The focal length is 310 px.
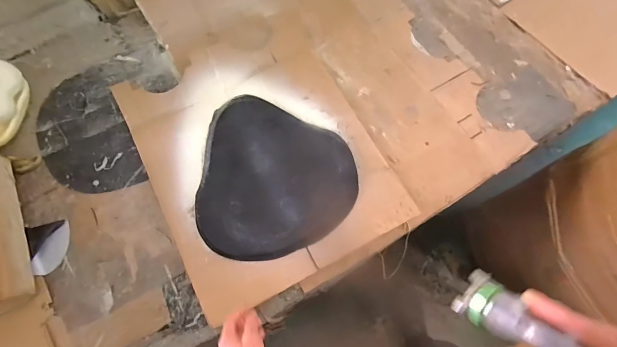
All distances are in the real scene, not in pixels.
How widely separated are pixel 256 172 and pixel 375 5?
566 millimetres

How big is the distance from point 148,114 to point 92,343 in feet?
1.629

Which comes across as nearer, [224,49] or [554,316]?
[554,316]

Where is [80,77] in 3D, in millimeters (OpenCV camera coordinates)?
(-589, -248, 802)

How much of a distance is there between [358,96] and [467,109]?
10.05 inches

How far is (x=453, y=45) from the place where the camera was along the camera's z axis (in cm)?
80.9

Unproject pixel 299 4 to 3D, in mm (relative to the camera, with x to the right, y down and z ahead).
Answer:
(-26, -474, 873)

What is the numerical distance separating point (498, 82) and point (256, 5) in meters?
0.664

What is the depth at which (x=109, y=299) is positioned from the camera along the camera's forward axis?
2.099 feet

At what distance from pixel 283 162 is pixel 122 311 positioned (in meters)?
0.448

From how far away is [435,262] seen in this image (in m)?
1.323

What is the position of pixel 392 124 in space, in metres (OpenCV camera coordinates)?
(0.196, -0.112, 0.722)

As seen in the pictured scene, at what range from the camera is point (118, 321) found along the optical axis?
63.0 cm

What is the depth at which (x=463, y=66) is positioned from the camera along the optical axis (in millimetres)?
767

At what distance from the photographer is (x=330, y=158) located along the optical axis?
0.674 meters

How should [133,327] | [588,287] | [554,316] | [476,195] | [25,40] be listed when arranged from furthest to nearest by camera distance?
[476,195] → [25,40] → [588,287] → [133,327] → [554,316]

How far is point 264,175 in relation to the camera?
686mm

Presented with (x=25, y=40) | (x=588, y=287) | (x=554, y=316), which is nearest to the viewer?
(x=554, y=316)

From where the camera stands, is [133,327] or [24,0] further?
[24,0]

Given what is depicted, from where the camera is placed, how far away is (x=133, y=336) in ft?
2.047

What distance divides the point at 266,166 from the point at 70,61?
61.7cm

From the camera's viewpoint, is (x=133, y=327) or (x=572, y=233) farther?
(x=572, y=233)

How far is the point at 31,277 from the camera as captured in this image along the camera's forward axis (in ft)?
2.061
